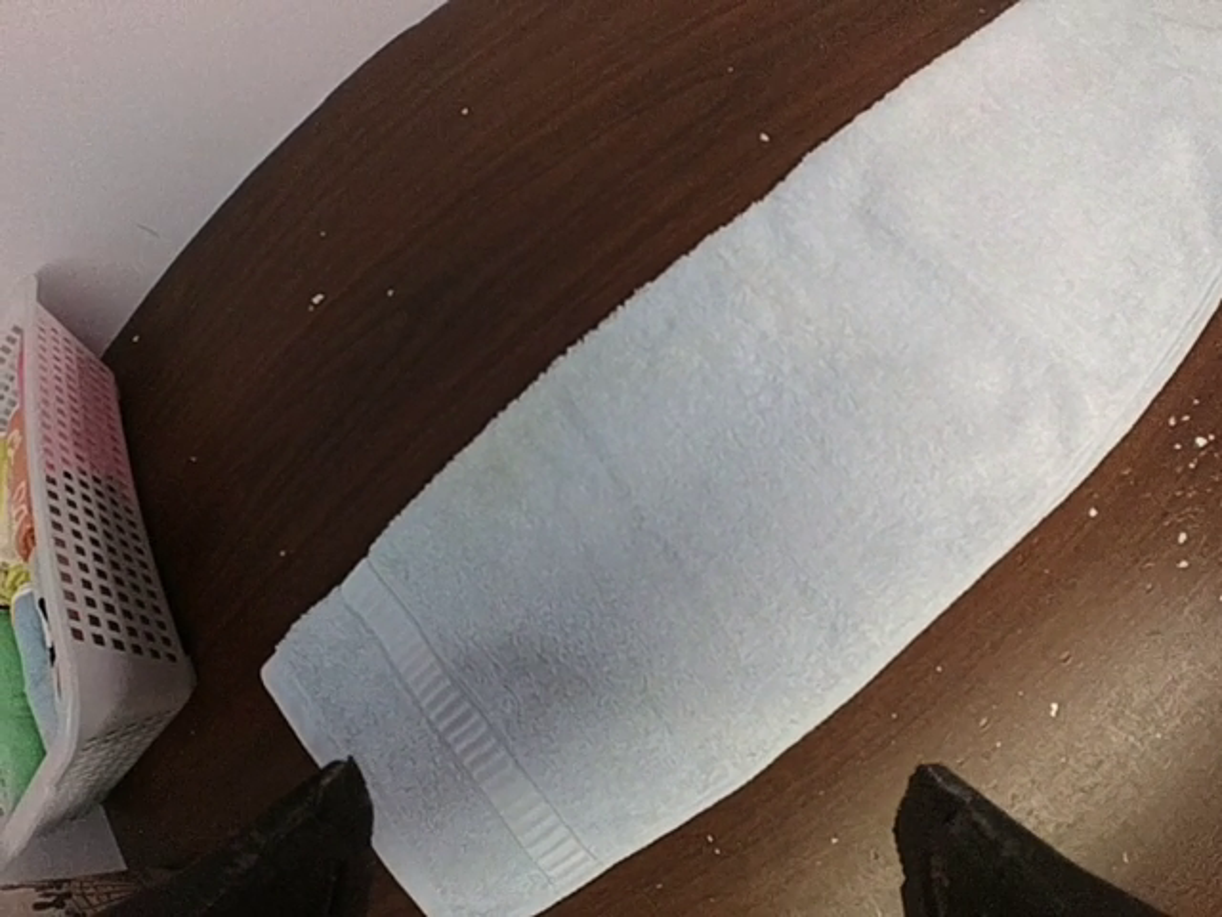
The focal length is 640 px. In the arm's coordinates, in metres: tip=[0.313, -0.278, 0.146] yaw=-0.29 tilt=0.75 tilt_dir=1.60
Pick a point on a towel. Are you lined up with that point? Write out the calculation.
Towel: pixel (791, 449)
Going straight down, the gripper lands at: (737, 726)
Offset right in the image: about 0.023 m
Offset up in the image: about 0.097 m
Image right, in the arm's axes = (cos(yaw), sin(yaw)) = (cos(-0.29), sin(-0.29)) = (0.958, -0.286)
Image up, in the arm's axes = (-sin(yaw), cos(yaw)) = (0.286, 0.958)
Move = offset right * image right + offset up * image up = 0.023 * (0.958, -0.286) + 0.097 * (0.286, 0.958) = (0.050, 0.086) m
Goal = tip + move = (0.313, -0.278) + (0.050, 0.086) = (0.363, -0.192) m
Distance to move = sqrt(0.050^2 + 0.086^2) = 0.099 m
Lined up (within 0.02 m)? 0.099 >= 0.02, so no
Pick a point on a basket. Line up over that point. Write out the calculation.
Basket: pixel (125, 677)
Going straight down, the gripper lands at: (737, 726)
Offset right in the image: about -0.276 m
Offset up in the image: about -0.003 m
Image right, in the arm's axes = (cos(yaw), sin(yaw)) = (cos(-0.29), sin(-0.29)) = (0.958, -0.286)
Image up, in the arm's axes = (-sin(yaw), cos(yaw)) = (0.286, 0.958)
Move = offset right * image right + offset up * image up = -0.276 * (0.958, -0.286) + (-0.003) * (0.286, 0.958) = (-0.265, 0.076) m
Goal = tip + move = (0.313, -0.278) + (-0.265, 0.076) = (0.048, -0.202) m
Distance to move = sqrt((-0.265)^2 + 0.076^2) = 0.276 m
Already lined up (within 0.02 m)? 0.276 >= 0.02, so no
